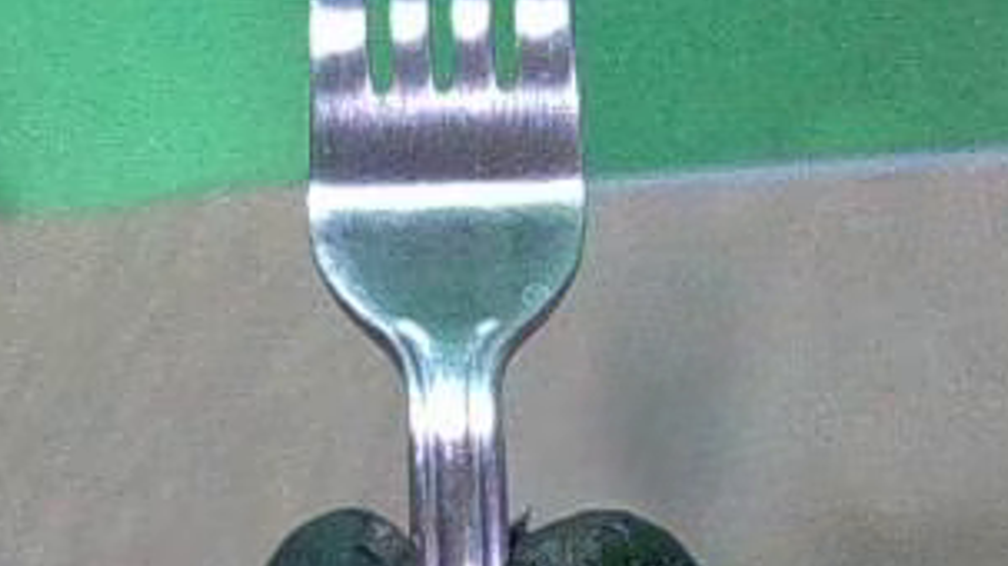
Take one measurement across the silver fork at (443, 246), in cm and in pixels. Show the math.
True size ≈ 2.2 cm
Edge pixels: (314, 246), (580, 246)
Size in pixels = 580 - 314 = 266 px
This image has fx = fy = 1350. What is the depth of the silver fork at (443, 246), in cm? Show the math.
Distance = focal length × true size / size in pixels = 1350 × 2.2 / 266 = 11.2 cm
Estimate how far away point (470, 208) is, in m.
0.114
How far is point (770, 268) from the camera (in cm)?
31.8
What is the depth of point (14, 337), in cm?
35.8
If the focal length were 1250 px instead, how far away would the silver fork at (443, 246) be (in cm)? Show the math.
Distance = focal length × true size / size in pixels = 1250 × 2.2 / 266 = 10.3 cm
